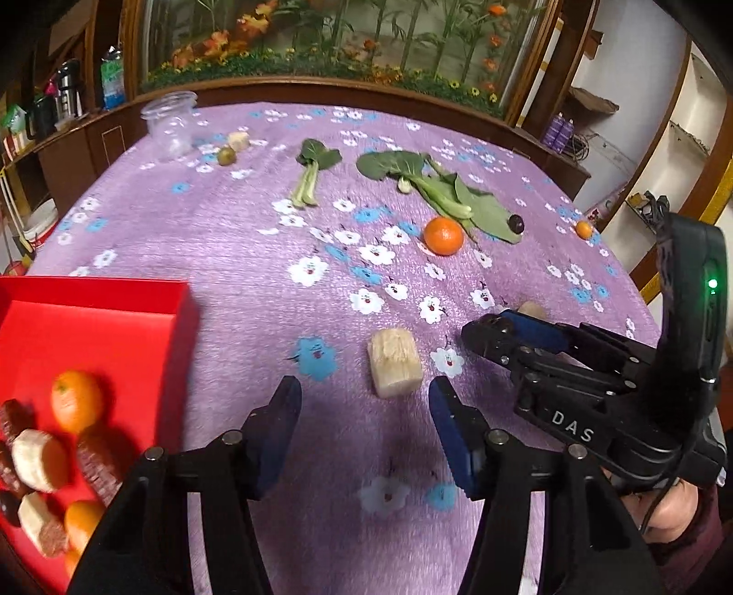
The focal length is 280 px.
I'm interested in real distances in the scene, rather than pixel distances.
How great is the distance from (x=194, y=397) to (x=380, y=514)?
0.378 ft

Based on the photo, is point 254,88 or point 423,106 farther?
point 423,106

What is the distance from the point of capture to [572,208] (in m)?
0.430

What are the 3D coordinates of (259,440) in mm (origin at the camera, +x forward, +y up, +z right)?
(68, -36, -29)

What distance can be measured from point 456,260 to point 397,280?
0.066 metres

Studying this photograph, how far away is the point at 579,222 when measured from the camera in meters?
0.365

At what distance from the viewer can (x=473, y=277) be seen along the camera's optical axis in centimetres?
22.6

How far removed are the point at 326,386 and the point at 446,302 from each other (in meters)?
0.107

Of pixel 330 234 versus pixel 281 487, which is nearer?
pixel 281 487

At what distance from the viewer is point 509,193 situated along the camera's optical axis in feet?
1.248

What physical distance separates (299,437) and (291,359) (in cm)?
4.5

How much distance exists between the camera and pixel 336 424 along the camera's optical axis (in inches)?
5.44

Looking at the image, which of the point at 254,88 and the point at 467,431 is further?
the point at 254,88

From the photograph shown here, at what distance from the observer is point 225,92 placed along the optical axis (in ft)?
2.539

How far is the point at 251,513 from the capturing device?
0.100 m

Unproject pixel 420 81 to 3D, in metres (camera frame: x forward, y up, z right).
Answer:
(0.930, 1.005, 0.245)

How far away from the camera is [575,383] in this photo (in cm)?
9.5

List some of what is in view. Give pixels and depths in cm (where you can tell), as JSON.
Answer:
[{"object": "clear plastic cup", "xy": [171, 121]}, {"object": "beige chunk", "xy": [238, 141], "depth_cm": 28.2}, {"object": "pale sugarcane chunk", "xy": [394, 364], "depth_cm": 13.8}, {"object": "red tray", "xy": [99, 316]}]
